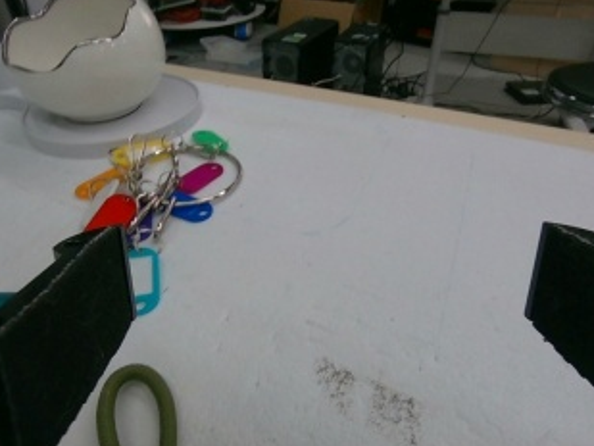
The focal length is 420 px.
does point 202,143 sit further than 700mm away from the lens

nope

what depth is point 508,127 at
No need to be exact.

Maybe 403mm.

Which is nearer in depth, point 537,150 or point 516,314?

The nearer one is point 516,314.

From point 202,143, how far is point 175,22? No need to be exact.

Approximately 2624mm.

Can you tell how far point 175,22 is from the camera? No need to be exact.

The camera is 2594mm from point 175,22.

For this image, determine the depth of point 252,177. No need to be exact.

Roughly 327mm.

